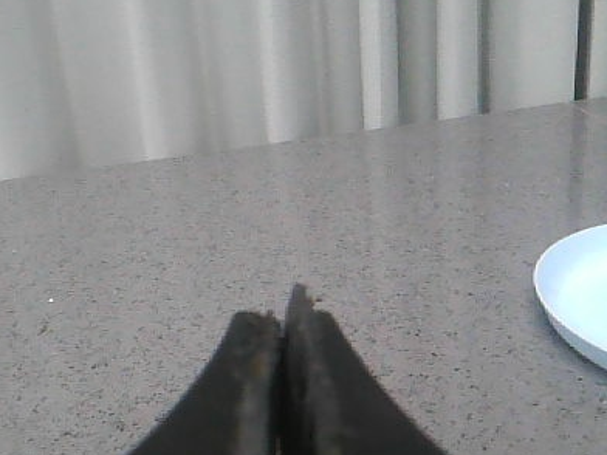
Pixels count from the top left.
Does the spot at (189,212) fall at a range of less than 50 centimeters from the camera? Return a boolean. False
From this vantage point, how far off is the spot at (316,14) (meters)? 0.790
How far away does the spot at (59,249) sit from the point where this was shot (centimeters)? 61.1
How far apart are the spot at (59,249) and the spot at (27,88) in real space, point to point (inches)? 9.1
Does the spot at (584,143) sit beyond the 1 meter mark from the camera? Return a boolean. False
